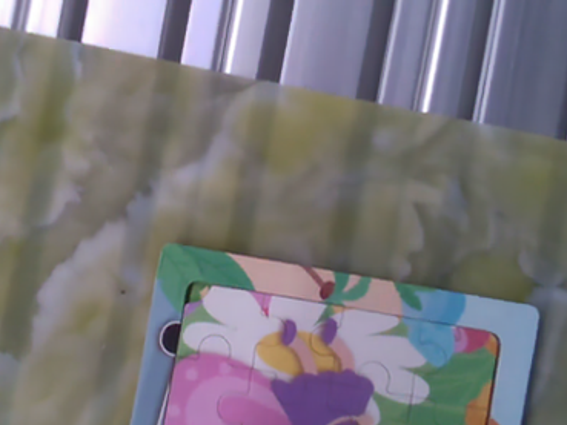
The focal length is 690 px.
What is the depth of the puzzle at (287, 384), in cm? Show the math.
Real size ≈ 12.1 cm
Opposite edges: (174, 364), (485, 421)
Size in pixels = √((485 − 174)² + (421 − 364)²) = 316 px
Depth = focal length × real size / size in pixels = 690 × 12.1 / 316 = 26.4 cm
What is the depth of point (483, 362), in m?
0.266
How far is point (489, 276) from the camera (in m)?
0.272
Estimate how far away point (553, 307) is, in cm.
27.2
